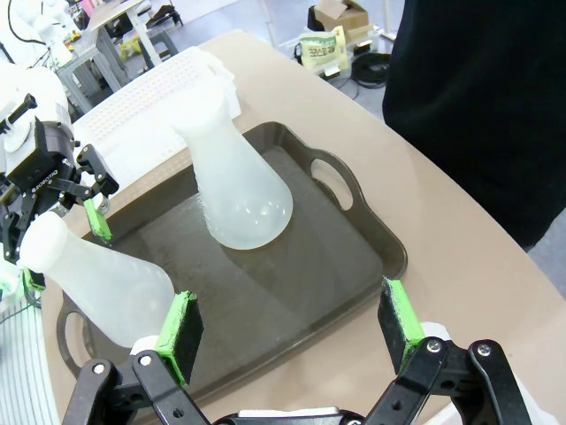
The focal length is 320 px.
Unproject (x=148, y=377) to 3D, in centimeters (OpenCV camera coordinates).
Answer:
(-3.9, 4.6, 8.0)

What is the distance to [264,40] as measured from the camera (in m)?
2.590

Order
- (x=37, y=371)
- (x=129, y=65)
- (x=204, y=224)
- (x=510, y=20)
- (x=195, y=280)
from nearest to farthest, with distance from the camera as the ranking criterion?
(x=510, y=20) → (x=195, y=280) → (x=204, y=224) → (x=37, y=371) → (x=129, y=65)

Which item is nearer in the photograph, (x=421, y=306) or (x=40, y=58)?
(x=421, y=306)

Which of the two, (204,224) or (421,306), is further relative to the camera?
(204,224)

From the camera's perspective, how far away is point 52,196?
0.810ft

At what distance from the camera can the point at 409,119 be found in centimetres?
40.8

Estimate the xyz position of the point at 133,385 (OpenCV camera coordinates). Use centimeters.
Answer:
(-4.6, 5.0, 8.2)

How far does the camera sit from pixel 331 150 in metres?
0.432

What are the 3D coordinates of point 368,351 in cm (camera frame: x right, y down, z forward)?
(8.1, 12.6, 28.3)

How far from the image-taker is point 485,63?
258 millimetres

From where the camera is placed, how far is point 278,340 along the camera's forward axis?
0.305 metres

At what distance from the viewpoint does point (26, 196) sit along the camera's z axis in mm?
232

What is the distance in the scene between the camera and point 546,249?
1002mm

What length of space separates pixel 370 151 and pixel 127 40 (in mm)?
4321

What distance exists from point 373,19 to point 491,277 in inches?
115.65

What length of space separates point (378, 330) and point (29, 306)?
764mm

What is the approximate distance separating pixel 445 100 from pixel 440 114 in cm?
2.2

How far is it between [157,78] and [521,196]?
25.48 inches

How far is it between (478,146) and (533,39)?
15.7 cm

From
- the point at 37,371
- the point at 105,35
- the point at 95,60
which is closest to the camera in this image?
the point at 37,371

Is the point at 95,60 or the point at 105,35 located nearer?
the point at 95,60

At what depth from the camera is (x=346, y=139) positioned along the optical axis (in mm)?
438
